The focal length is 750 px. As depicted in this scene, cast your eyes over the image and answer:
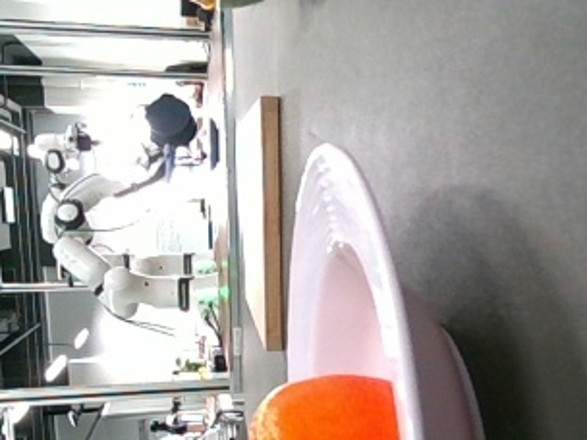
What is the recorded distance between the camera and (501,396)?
182mm

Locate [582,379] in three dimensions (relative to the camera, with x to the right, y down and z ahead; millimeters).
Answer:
(57, 31, 140)

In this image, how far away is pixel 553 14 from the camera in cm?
15.8

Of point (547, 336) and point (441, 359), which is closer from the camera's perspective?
point (547, 336)

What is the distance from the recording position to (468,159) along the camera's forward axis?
206 millimetres

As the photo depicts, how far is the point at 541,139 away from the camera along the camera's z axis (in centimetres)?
16.1

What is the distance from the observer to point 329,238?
0.253 m

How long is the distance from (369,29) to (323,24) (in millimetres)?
125

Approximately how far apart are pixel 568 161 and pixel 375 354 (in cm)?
13.9

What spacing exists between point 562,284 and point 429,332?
4.4 cm

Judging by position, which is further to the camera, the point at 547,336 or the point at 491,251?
the point at 491,251

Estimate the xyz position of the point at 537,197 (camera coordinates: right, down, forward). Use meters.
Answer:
(0.054, -0.005, 0.163)

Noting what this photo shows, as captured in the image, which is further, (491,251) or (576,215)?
(491,251)

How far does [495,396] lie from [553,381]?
34 mm

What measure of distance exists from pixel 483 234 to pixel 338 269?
82mm

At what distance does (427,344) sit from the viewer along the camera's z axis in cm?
18.0

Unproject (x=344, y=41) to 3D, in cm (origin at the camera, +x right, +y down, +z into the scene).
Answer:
(2.6, -8.8, 38.4)

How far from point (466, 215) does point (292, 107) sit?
40.2 cm

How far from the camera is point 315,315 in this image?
0.981 ft

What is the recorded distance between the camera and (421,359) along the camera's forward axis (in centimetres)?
17.2

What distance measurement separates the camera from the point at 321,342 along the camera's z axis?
30.0cm
